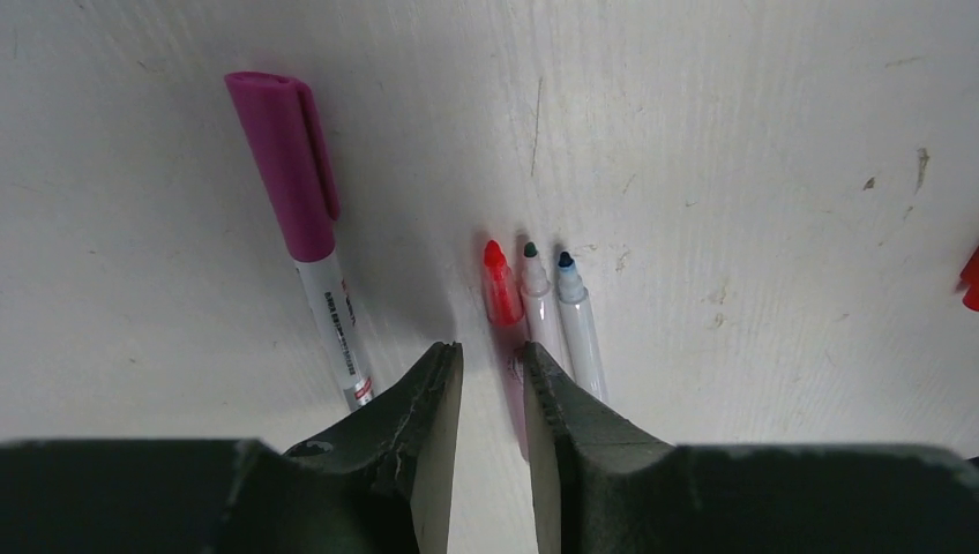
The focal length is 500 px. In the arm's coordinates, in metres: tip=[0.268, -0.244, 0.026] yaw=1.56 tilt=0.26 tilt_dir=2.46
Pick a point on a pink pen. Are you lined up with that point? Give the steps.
Pink pen: at (270, 97)
Where the gripper would land: (488, 330)
Offset right in the image ≈ -0.042 m
Offset up in the image ≈ 0.077 m
Image right, in the arm's axes = (cos(yaw), sin(yaw)) = (cos(1.56), sin(1.56)) = (0.011, 1.000)
Image up, in the arm's axes = (-sin(yaw), cos(yaw)) = (-1.000, 0.011)
Move = offset right × image right + offset up × image up = -0.042 × (0.011, 1.000) + 0.077 × (-1.000, 0.011) = (-0.077, -0.041) m
Target = tip + move = (0.268, -0.244) + (-0.077, -0.041) = (0.191, -0.285) m
Distance to move = √((-0.077)² + (-0.041)²) = 0.087 m
Lined up (within 0.02 m)? 0.087 ≥ 0.02, so no
